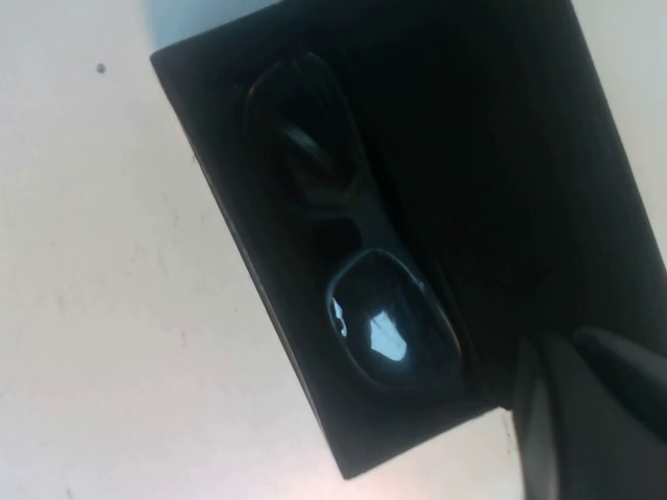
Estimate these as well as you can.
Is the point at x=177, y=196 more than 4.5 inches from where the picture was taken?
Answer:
Yes.
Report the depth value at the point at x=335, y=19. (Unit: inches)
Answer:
Approximately 9.4 inches.
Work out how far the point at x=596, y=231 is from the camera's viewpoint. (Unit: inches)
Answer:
Approximately 10.0 inches.
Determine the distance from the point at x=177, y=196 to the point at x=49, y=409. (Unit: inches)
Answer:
Approximately 3.8 inches.
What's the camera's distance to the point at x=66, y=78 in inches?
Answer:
Approximately 9.4 inches.
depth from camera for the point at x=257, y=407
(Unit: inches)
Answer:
Approximately 10.0 inches.
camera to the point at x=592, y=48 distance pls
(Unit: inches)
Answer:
Approximately 10.2 inches.
